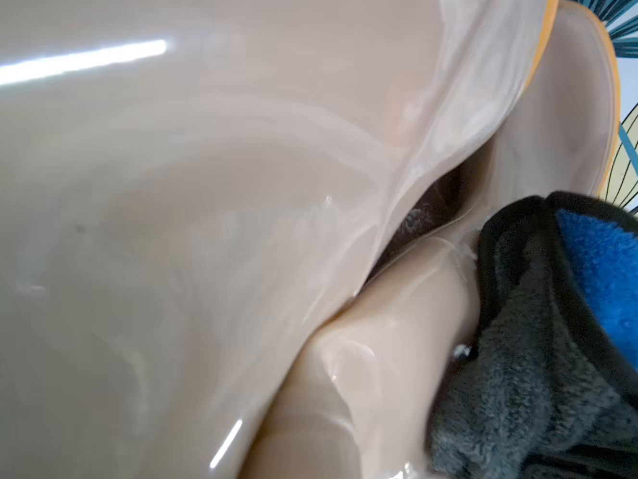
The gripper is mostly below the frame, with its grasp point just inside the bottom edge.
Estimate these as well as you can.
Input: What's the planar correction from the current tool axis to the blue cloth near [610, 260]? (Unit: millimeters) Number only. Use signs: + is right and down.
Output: 112, -41
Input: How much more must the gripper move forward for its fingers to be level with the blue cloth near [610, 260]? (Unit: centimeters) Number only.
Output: 4.6
